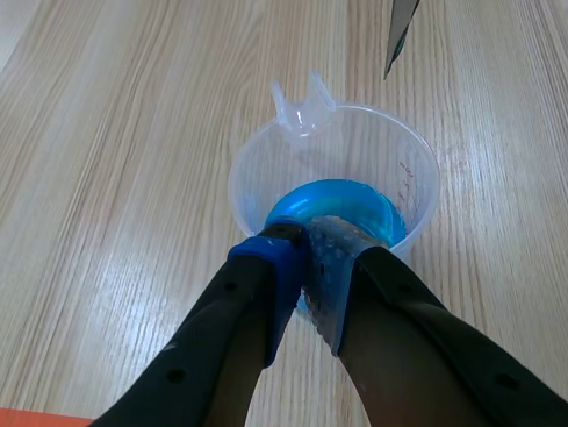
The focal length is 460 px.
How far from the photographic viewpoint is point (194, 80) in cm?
38.7

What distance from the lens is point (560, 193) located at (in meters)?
0.286

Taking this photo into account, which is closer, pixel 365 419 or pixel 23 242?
pixel 365 419

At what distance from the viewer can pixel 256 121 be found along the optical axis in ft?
1.153

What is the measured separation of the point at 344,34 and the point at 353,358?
34.6cm

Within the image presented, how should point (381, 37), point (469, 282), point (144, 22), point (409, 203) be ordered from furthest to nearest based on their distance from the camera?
1. point (144, 22)
2. point (381, 37)
3. point (469, 282)
4. point (409, 203)

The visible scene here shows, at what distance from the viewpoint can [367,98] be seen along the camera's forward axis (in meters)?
0.351

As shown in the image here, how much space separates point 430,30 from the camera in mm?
385

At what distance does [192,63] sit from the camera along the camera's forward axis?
15.77 inches

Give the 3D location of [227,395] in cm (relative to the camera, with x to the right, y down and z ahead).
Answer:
(-0.9, 3.0, 7.2)

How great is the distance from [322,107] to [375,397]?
169 millimetres

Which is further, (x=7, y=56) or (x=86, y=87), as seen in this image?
(x=7, y=56)

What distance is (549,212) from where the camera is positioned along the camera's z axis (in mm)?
280

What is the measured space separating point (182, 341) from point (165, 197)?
0.259 m

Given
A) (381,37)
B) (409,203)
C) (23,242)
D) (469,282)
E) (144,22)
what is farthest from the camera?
(144,22)

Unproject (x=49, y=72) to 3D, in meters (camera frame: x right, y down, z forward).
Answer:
(-0.219, -0.131, 0.421)

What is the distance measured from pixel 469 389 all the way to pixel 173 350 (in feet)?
0.146

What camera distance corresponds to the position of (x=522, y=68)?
1.144 feet

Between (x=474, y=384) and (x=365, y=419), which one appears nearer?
(x=474, y=384)

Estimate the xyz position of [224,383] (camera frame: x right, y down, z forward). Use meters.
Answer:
(-0.009, 0.027, 0.070)

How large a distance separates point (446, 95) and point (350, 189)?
167 millimetres

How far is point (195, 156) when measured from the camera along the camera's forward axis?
0.340m

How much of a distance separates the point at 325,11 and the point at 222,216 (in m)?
0.226
